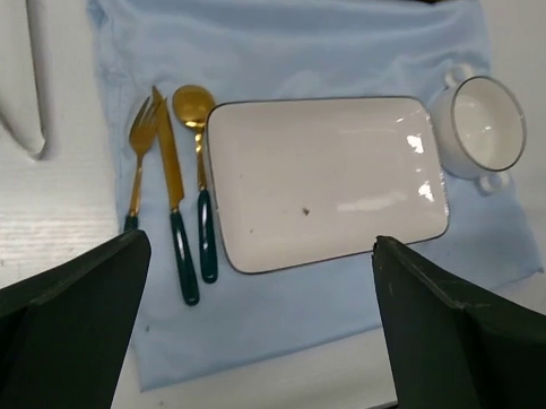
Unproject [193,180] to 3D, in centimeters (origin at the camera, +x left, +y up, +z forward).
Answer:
(7.1, 2.2, 39.8)

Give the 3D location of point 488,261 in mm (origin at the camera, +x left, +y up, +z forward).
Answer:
(-249, -66, 509)

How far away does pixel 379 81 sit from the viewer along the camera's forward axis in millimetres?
485

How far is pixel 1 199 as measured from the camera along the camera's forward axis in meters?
0.344

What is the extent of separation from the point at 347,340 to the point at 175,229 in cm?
19.9

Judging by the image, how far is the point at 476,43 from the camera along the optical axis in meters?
0.534

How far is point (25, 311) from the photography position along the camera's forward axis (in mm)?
82

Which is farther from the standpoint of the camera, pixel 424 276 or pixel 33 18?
pixel 33 18

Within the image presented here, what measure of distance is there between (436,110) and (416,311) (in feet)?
1.407

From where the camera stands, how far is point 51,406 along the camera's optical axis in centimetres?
9.0

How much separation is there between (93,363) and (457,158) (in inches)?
17.63

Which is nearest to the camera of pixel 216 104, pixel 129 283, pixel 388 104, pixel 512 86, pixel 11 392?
pixel 11 392

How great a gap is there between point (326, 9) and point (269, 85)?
0.106 m

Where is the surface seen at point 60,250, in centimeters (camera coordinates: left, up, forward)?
(16.9, -3.6, 35.5)

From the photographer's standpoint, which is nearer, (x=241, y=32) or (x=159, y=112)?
(x=159, y=112)

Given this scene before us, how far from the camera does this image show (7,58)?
35.9 centimetres

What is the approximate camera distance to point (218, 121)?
388mm

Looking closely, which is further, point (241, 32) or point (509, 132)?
point (509, 132)

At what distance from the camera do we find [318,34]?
1.515 feet

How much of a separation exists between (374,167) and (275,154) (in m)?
0.109

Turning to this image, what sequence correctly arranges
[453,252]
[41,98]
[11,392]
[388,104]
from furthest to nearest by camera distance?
[453,252] → [388,104] → [41,98] → [11,392]

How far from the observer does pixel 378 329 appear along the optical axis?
0.449 metres

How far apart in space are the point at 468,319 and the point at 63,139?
0.363m
